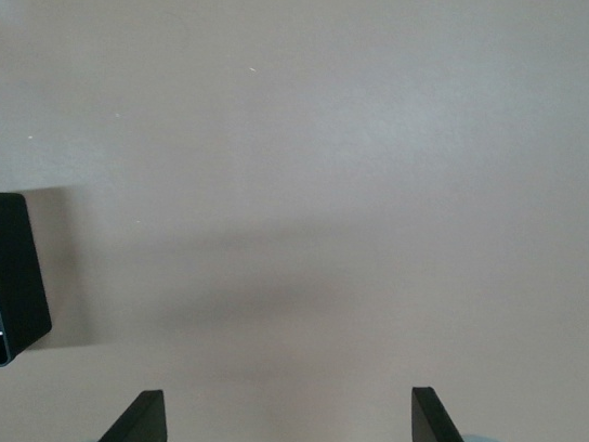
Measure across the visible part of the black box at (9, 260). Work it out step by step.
True size ≈ 23.3 cm
Endpoints: (9, 193), (9, 361)
Apparent size = 361 - 193 = 168 px
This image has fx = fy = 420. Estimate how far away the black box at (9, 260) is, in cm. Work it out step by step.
Depth = focal length · true size / apparent size = 420 · 23.3 / 168 = 58.2 cm
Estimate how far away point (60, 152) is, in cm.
61.8
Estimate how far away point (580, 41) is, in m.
0.560
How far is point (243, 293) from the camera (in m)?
0.644
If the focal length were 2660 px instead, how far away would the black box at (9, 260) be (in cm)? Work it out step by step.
Depth = focal length · true size / apparent size = 2660 · 23.3 / 168 = 368.9 cm
